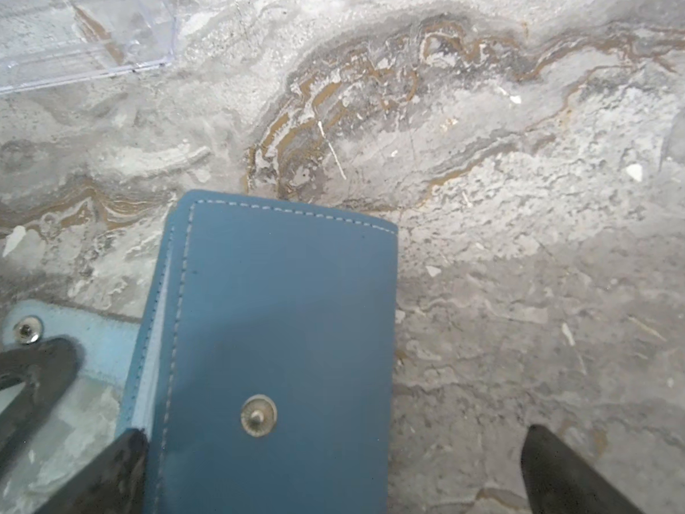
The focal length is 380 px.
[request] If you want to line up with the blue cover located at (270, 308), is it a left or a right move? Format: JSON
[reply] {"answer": "left"}
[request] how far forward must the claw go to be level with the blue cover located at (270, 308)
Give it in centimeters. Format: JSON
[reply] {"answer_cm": 1.6}
